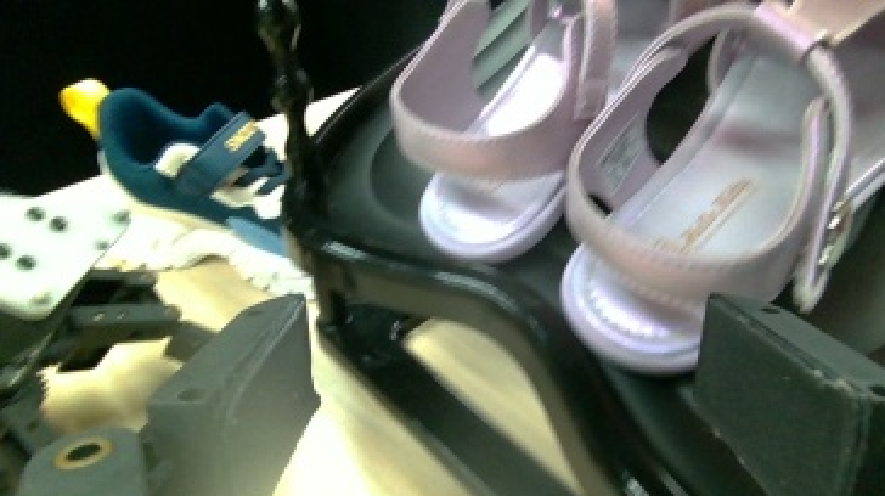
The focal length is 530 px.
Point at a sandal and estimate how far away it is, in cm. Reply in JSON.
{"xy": [830, 57], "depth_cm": 11.9}
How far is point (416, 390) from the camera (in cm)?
26.8
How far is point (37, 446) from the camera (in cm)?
18.9
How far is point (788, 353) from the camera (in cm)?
7.3
